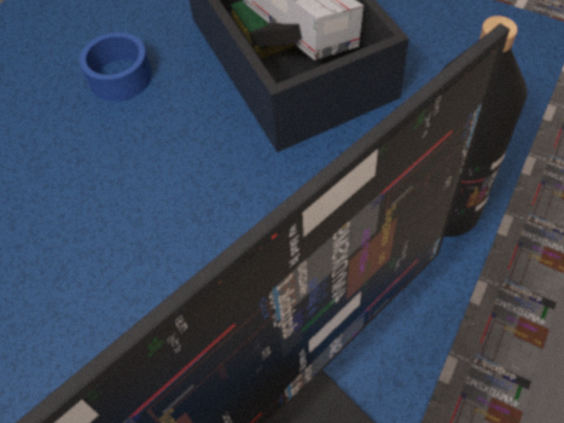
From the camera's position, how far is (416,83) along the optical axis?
3.090 feet

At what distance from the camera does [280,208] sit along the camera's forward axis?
0.34 metres

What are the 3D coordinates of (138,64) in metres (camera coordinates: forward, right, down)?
(0.923, -0.204, -0.209)

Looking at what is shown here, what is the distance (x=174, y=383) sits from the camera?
373 millimetres

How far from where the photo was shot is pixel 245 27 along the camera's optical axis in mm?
979

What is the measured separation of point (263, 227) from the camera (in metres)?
0.34

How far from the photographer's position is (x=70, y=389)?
0.979 feet

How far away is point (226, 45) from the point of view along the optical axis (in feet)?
2.93

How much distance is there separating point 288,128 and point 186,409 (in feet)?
1.66

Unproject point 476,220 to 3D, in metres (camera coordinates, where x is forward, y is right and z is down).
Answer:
(0.799, 0.241, 0.011)

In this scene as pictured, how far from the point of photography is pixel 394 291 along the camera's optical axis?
0.63 meters

